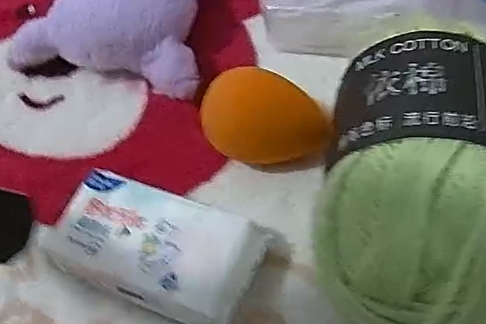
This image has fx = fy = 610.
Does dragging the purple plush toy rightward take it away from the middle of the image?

no

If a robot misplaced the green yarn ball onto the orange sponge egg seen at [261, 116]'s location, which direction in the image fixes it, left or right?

right

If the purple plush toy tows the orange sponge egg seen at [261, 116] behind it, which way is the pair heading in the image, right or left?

left

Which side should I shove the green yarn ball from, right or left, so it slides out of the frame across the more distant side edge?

right

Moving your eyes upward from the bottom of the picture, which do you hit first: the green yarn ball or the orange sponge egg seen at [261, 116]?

the green yarn ball

